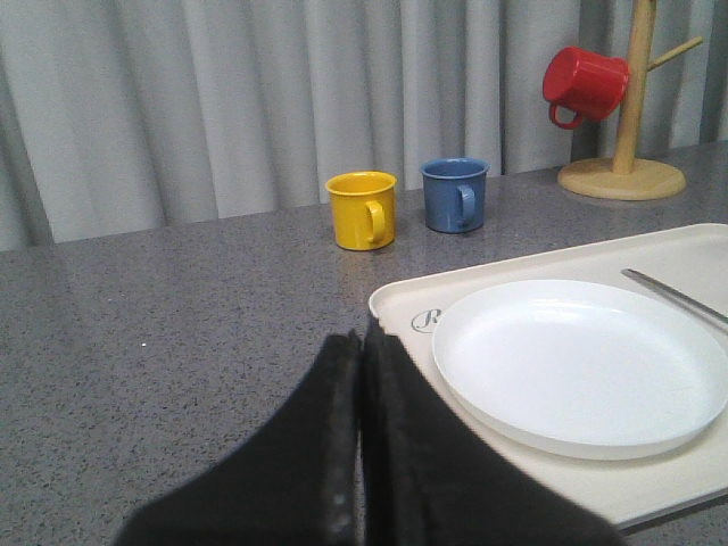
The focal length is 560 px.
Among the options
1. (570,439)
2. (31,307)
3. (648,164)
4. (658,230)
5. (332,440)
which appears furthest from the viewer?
(648,164)

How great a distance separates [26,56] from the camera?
24.26 inches

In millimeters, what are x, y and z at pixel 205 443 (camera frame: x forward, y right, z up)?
(352, -100, -122)

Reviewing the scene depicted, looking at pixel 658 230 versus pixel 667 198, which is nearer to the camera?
pixel 658 230

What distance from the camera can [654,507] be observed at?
278 mm

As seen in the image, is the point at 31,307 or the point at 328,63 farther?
the point at 328,63

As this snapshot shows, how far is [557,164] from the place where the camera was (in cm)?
85.0

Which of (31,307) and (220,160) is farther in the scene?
(220,160)

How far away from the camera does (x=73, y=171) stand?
2.210 feet

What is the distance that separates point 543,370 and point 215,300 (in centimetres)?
30.1

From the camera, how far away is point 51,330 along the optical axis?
50.1 centimetres

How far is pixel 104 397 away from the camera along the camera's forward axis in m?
0.403

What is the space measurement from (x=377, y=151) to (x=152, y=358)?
1.464ft

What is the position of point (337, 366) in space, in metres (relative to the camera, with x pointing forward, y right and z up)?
(0.105, -0.005, -0.023)

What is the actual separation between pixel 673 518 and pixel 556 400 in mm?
94

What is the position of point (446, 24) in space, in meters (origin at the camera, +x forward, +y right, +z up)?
(0.737, 0.107, 0.293)

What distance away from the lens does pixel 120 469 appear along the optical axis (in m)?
0.337

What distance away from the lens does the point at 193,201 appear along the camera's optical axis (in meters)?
0.740

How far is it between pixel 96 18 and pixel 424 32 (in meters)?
0.385

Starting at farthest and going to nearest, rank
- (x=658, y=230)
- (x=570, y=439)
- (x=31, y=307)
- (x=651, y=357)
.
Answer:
(x=658, y=230) → (x=31, y=307) → (x=651, y=357) → (x=570, y=439)

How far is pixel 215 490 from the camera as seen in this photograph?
0.063 metres

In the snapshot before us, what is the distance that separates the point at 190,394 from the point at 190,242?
1.007 ft

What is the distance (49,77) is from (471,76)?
20.47 inches
